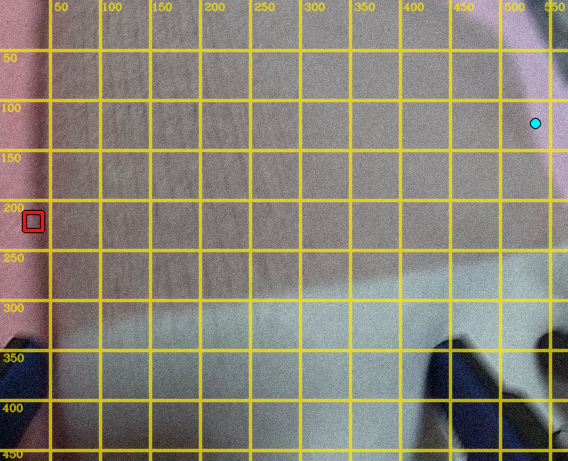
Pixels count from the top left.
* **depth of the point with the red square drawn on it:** 10.1 centimetres
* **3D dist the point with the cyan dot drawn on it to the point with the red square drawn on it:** 36.9 centimetres
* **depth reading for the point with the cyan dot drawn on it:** 33.2 centimetres
